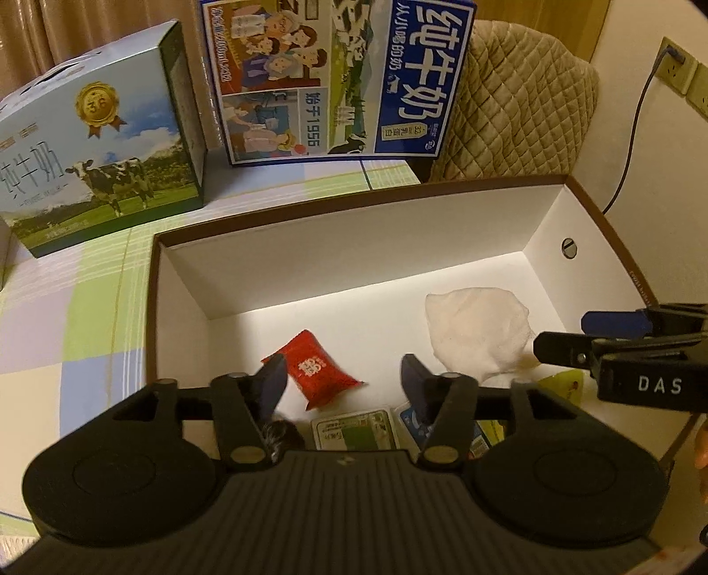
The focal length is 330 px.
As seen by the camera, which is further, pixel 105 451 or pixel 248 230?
pixel 248 230

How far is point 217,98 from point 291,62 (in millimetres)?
90

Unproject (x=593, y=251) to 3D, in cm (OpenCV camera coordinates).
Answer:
(22.0, -2.6, 23.3)

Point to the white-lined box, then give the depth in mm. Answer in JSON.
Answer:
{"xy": [310, 270], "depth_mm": 257}

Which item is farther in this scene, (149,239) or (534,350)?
(149,239)

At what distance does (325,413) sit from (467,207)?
19.5cm

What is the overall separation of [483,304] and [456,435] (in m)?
0.203

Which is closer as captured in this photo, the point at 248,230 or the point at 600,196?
the point at 248,230

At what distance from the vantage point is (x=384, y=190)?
0.690 feet

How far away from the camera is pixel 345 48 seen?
0.907 ft

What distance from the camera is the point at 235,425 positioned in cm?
7.1

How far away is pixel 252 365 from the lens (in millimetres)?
258

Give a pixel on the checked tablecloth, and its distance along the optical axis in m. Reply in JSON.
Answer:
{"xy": [67, 310], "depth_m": 0.269}

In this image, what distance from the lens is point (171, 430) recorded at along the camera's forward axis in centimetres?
6.3

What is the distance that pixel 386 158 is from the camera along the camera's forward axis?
408mm

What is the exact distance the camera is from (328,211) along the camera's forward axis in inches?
8.18

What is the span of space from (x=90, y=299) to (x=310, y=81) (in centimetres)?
33.6

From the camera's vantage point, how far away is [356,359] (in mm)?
266

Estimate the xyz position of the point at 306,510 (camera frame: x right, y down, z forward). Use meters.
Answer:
(-0.007, 0.039, 0.046)
